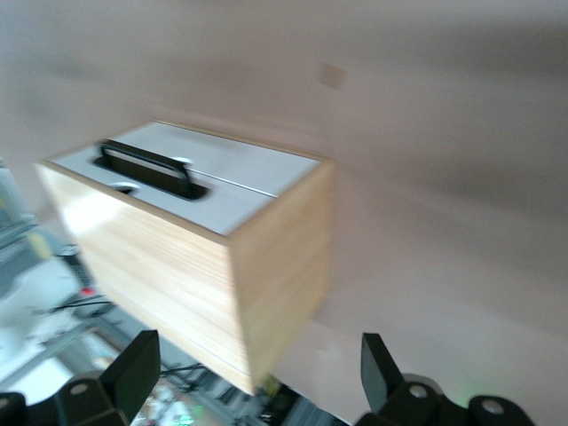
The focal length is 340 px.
end effector approach distance the handle	0.246m
alignment offset from the gripper's centerline to the handle	0.126m to the left and 0.079m up
